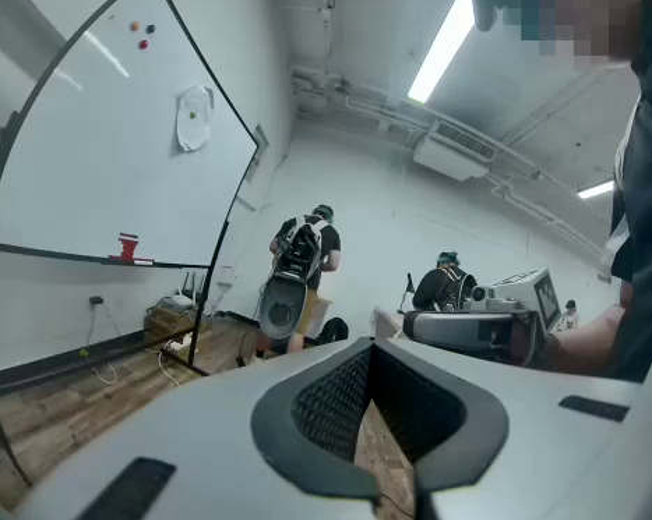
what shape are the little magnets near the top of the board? small and round
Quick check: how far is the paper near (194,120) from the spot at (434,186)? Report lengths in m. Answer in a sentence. The distance separating the paper near (194,120) and the spot at (434,186) is roughly 3.08 meters.
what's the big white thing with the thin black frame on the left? a whiteboard
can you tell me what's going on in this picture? it's a tilted wide-angle view of a white-walled room with a wood-look floor, where a few people wearing caps and harness-like gear stand around beyond a dark gripper in the foreground.
